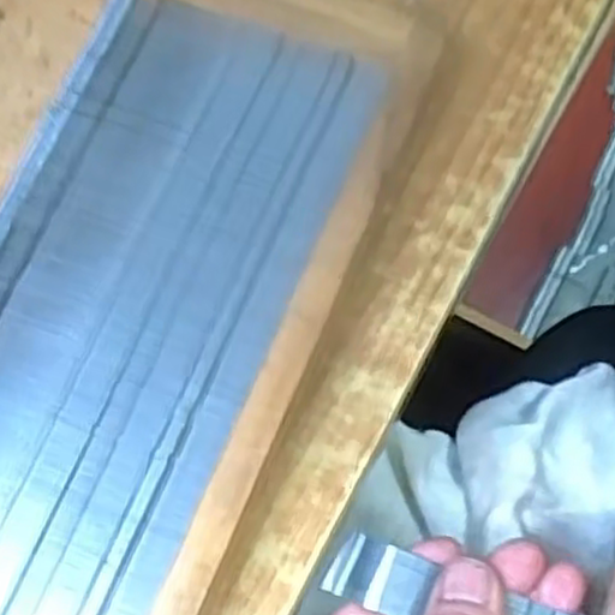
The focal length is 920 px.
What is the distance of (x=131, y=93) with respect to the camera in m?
0.328

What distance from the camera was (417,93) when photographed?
30.5cm

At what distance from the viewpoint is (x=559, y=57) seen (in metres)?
0.338

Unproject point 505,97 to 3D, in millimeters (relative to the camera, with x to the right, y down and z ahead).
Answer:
(68, -71, 332)

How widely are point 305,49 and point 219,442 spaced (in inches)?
5.56

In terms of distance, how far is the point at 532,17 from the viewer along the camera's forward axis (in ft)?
1.133

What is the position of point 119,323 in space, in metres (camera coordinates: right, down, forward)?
(-0.059, 0.006, 0.292)

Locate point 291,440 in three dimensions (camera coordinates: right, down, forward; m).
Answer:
(-0.005, 0.041, 0.283)

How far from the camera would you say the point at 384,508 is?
34.2 cm

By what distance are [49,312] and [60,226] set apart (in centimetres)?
3.0

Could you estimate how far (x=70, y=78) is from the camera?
0.329m

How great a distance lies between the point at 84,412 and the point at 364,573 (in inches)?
3.97

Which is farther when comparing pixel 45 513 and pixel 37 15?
pixel 37 15

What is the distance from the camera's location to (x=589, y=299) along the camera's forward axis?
2.961ft

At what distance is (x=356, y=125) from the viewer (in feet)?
1.040

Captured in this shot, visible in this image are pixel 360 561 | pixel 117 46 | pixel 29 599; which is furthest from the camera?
pixel 117 46

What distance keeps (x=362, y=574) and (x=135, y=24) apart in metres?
0.205

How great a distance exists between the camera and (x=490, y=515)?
1.126ft

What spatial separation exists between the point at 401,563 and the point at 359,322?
78 millimetres

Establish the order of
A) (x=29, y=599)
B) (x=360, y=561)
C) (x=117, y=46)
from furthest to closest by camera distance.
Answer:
(x=117, y=46) > (x=360, y=561) > (x=29, y=599)

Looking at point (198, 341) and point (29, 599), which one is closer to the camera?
point (29, 599)

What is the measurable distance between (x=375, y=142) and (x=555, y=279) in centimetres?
65.3
